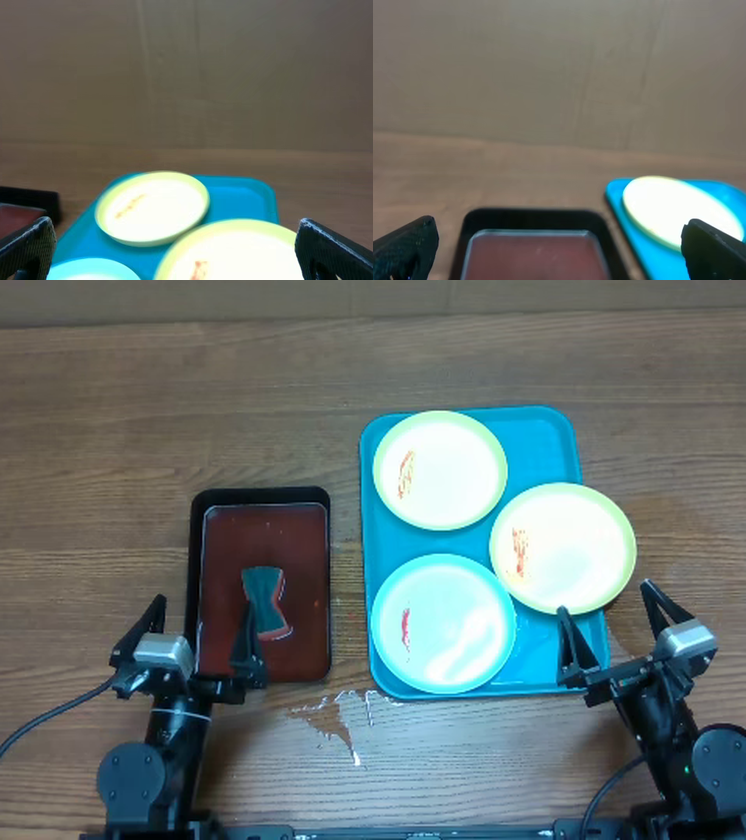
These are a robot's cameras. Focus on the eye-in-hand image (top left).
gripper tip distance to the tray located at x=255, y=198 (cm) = 36.6
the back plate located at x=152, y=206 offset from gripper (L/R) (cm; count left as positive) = +3.9
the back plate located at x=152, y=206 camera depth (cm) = 43.7
